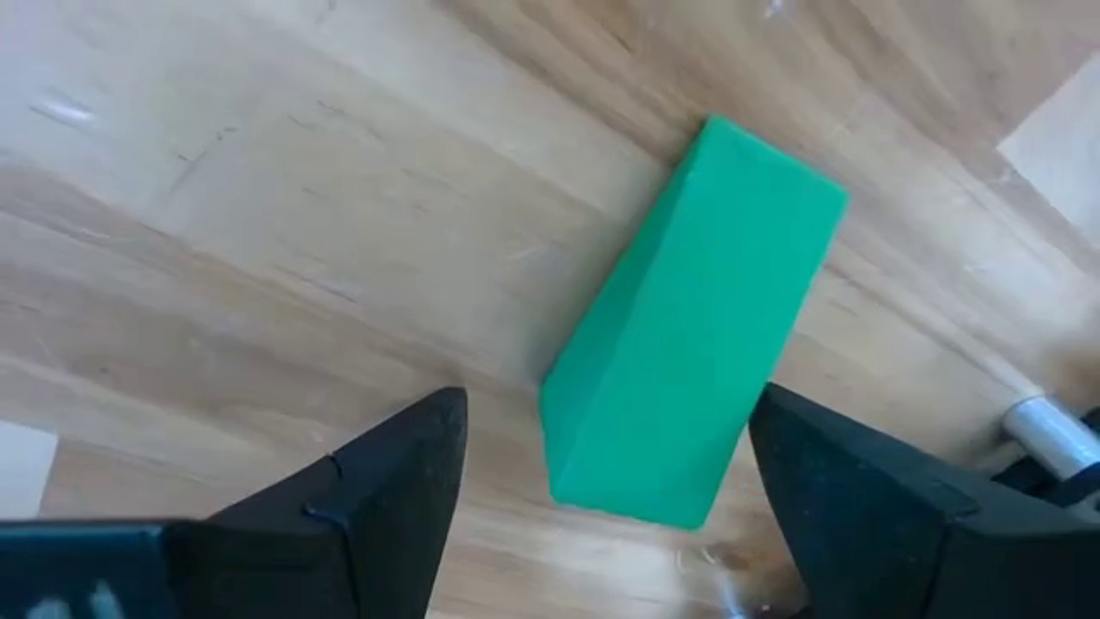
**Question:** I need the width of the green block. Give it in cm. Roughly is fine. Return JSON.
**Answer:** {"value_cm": 3}

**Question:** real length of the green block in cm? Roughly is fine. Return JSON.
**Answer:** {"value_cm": 7}

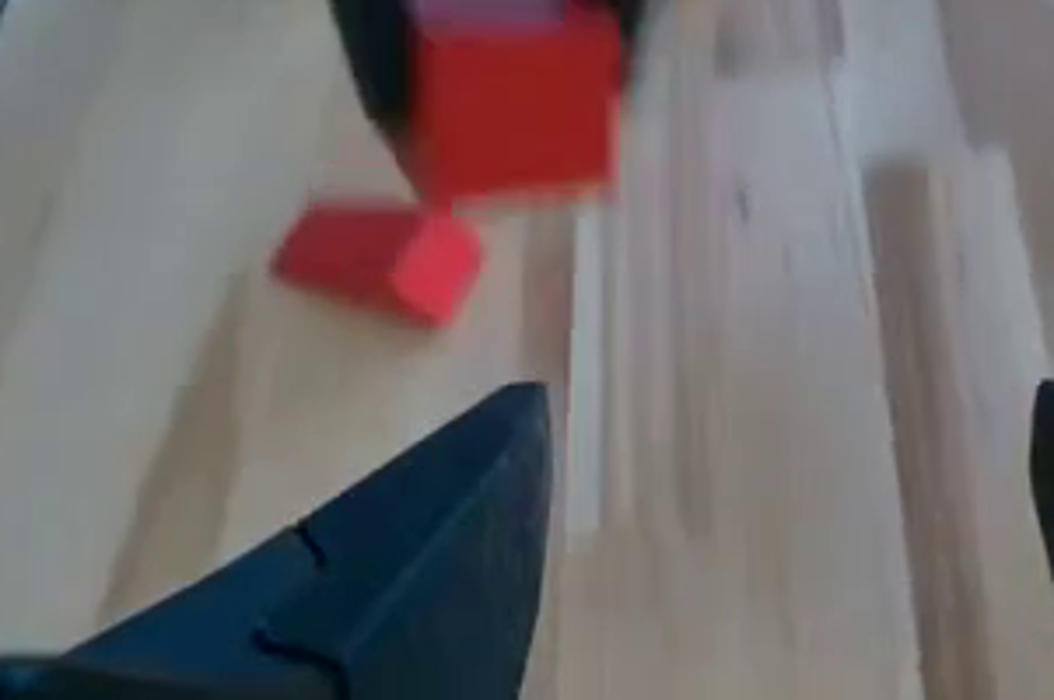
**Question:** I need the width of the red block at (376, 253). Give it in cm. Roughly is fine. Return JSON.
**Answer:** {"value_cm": 3}

